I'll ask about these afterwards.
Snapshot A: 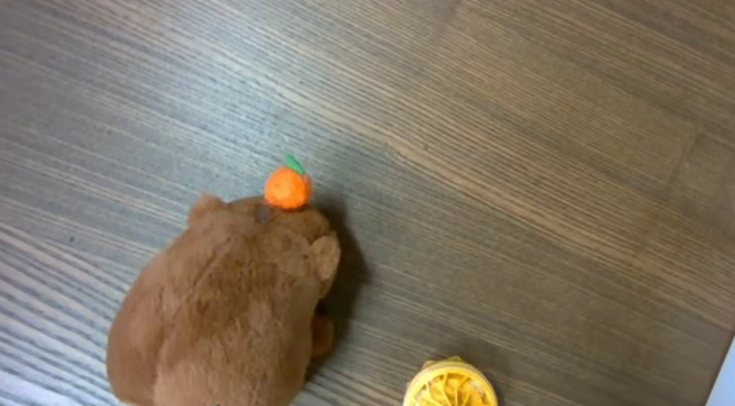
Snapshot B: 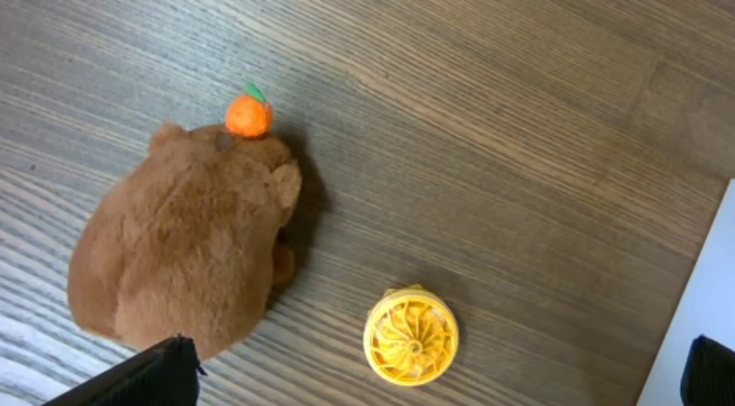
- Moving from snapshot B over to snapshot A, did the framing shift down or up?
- Up
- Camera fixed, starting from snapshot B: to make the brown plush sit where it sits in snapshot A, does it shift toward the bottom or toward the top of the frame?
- Toward the bottom
